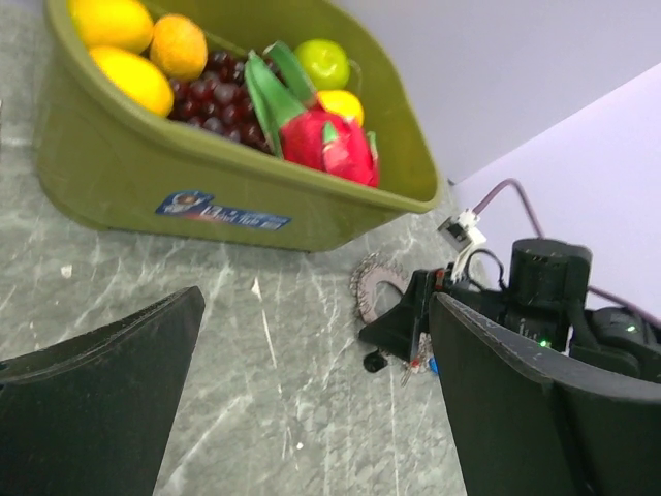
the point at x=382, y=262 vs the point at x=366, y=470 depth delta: 18.8 cm
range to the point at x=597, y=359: 34.4 cm
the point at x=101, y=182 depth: 27.8 cm
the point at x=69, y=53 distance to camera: 20.4 cm
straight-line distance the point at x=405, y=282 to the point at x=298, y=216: 30.9 cm
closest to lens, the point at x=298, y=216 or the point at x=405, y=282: the point at x=298, y=216
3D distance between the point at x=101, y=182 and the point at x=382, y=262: 42.0 cm
